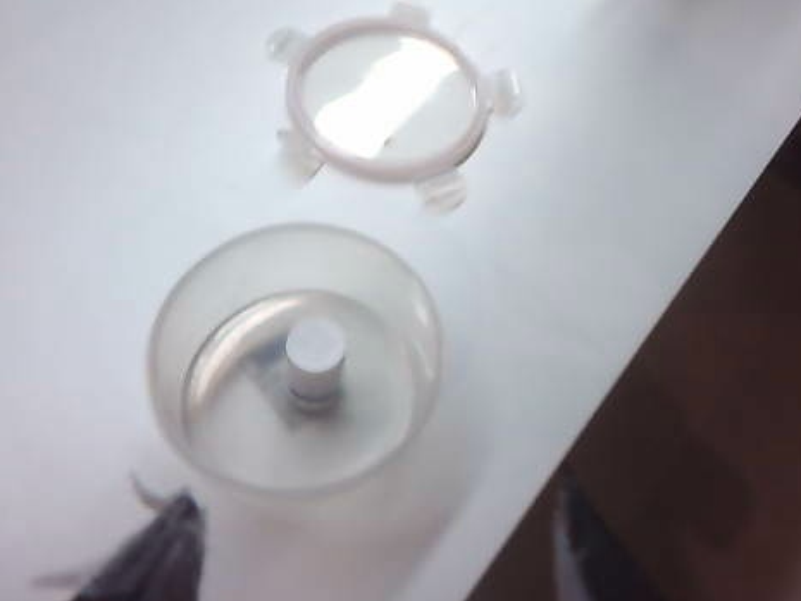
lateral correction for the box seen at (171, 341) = left
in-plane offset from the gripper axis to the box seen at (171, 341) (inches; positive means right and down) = -6.6, 8.9
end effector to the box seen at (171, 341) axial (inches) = 12.3
